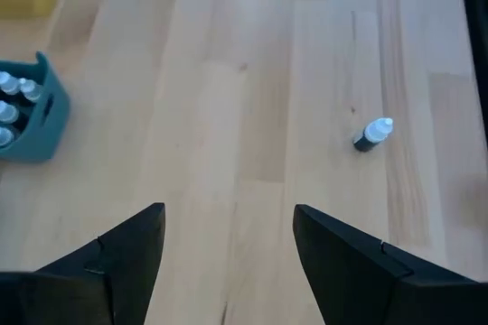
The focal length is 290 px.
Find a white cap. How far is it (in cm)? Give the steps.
Pixel: (380, 127)
Edges: (368, 139), (389, 118)
Apparent span = sqrt((389 - 368)^2 + (139 - 118)^2) = 30 px
Real span: about 2.4 cm
Distance = focal length * real span / apparent span = 290 * 2.4 / 30 = 23.2 cm
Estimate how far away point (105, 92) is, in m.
0.319
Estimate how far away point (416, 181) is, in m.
0.270
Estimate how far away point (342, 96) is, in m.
0.301
